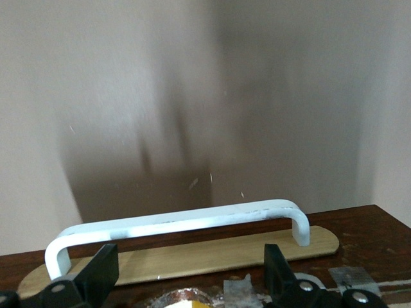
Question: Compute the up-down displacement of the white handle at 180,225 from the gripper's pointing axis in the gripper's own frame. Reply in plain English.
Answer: Viewed through the wrist-mounted camera, the white handle at 180,225 is displaced vertically from the gripper's boresight by 13 mm up.

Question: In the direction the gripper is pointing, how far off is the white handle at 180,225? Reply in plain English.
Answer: Counting only the direction the gripper points, the white handle at 180,225 is ahead of the jaw tips by 13 mm.

